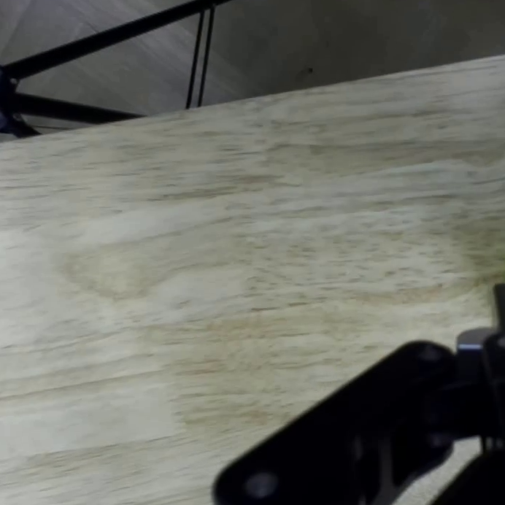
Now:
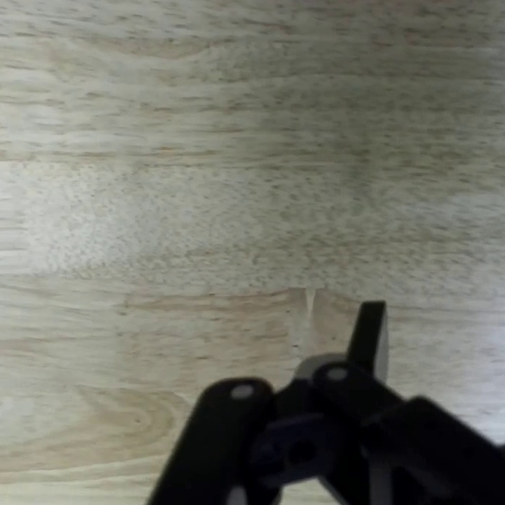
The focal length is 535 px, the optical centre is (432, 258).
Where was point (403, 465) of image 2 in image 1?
on the gripper
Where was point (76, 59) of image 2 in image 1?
[349, 319]
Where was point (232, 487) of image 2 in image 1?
on the gripper
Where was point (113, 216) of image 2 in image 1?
hidden
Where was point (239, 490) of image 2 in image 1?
on the gripper
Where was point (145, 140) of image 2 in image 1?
hidden
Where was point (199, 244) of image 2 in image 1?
hidden
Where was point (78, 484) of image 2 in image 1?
out of view
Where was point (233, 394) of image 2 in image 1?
on the gripper
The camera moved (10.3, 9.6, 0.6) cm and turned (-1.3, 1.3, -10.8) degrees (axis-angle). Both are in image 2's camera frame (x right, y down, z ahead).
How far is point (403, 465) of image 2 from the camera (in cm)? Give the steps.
In image 1: it moves with the camera, so can't triangulate
Estimated depth ≈ 8.8 cm
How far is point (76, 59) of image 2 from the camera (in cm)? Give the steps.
In image 1: (349, 319)
Lens distortion: small
With the camera's turn undone = (349, 319) rotated by (1.3, -1.3, 10.8) degrees = (328, 289)
Shift in x = 328 - 76 = 252 px
Pixels from centre = 328 - 432 = -104 px
Depth = (focal length * move right - pixels from centre * move ahead) / shift = (535 * 10.3 - (-104) * 0.6) / 252 = (5510.5 - (-62.4)) / 252 = 5572.9 / 252 = 22.1 cm
